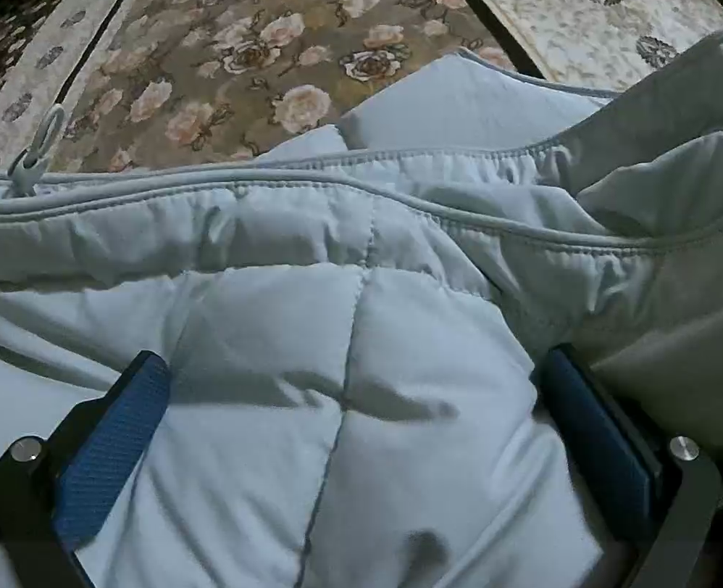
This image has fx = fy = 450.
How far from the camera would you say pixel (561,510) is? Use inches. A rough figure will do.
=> 3 in
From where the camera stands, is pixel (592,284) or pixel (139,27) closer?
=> pixel (592,284)
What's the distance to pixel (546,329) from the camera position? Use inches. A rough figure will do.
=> 5 in
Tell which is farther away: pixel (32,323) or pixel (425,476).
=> pixel (32,323)
